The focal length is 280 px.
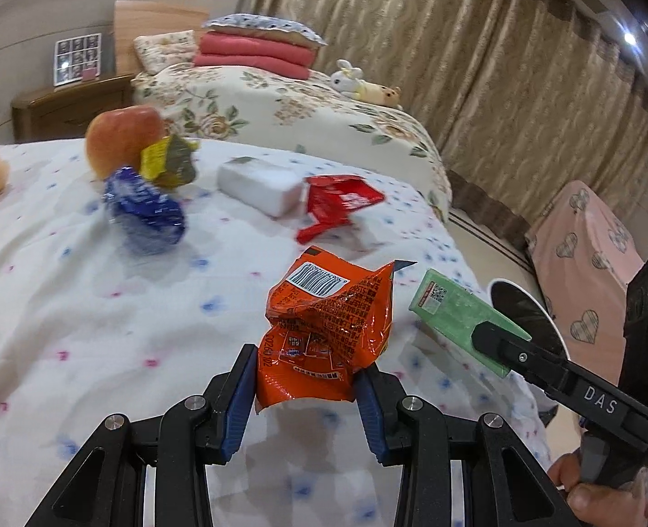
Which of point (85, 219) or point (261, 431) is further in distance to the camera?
point (85, 219)

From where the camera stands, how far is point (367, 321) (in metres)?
0.089

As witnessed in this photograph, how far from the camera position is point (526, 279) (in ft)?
5.144

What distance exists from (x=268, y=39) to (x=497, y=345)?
1418mm

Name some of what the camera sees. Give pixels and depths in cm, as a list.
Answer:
- small yellow foil packet (168, 162): 20.4 cm
- crumpled orange foil snack bag (326, 336): 9.5 cm
- torn red foil wrapper (339, 199): 21.8 cm
- crumpled blue plastic wrapper (148, 208): 15.2 cm
- white rectangular tissue pack (257, 187): 24.2 cm
- red apple (120, 135): 18.9 cm

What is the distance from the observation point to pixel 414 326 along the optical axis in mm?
204

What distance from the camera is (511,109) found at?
139.6 cm

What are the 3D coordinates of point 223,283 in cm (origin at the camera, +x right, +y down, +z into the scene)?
(-6.7, 1.3, 17.8)

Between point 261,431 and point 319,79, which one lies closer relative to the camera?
point 261,431

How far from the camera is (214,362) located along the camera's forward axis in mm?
135

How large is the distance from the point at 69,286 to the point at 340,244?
22.0 cm

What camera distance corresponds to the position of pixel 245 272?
0.630 ft

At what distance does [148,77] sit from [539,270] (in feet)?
8.316

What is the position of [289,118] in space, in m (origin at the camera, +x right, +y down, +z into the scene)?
(-0.109, -0.496, 0.867)

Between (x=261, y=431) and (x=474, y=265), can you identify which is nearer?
(x=261, y=431)

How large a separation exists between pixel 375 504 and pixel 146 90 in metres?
1.410

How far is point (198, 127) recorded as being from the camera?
92.8 cm

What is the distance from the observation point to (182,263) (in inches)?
7.05
